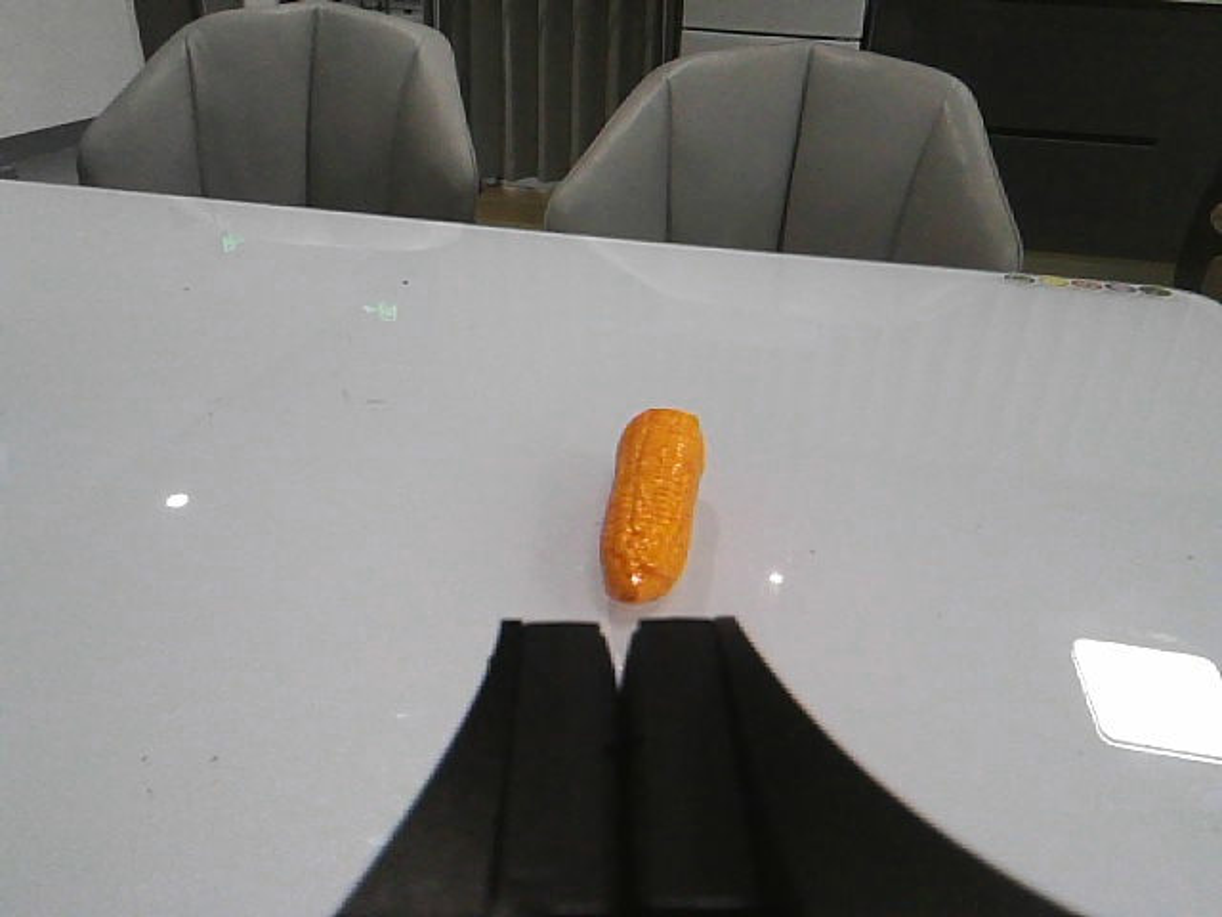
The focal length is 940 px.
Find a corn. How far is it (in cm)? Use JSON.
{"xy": [659, 457], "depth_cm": 44.1}
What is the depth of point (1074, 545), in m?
0.466
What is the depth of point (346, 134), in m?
1.196
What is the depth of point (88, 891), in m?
0.279
